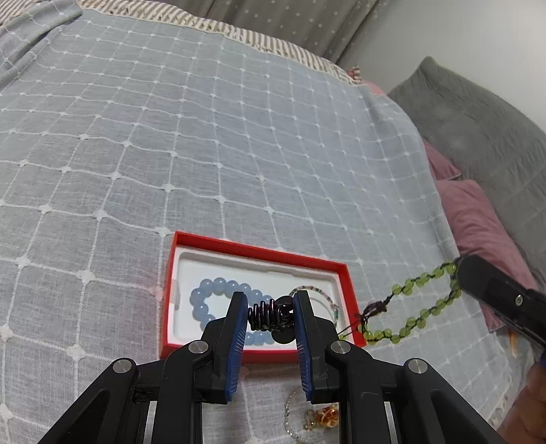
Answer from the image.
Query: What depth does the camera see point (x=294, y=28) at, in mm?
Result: 1672
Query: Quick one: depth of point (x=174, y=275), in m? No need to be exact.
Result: 0.18
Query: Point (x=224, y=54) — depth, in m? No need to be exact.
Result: 0.58
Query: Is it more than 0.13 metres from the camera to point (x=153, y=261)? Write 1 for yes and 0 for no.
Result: 1
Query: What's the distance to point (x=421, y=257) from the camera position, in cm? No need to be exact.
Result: 49
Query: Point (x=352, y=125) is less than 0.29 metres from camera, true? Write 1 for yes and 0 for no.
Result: 0
